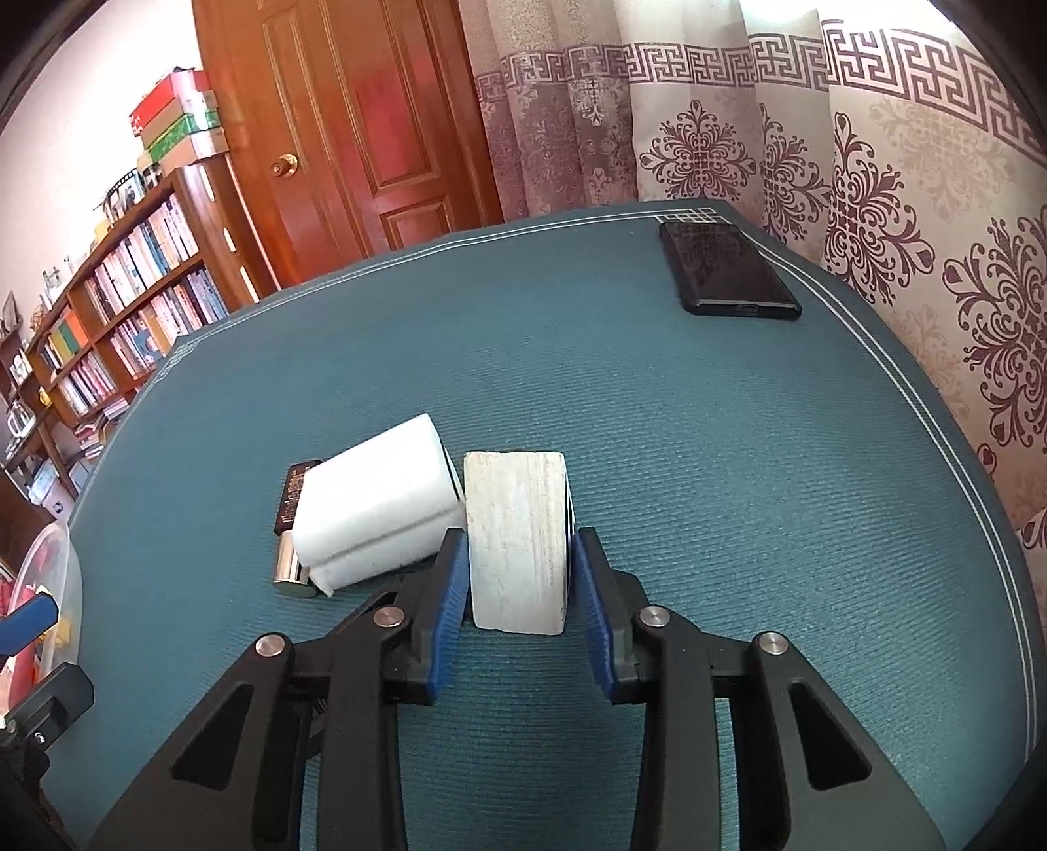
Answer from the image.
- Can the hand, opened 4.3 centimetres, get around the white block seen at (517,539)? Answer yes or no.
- Yes
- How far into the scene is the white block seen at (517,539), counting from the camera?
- About 0.11 metres
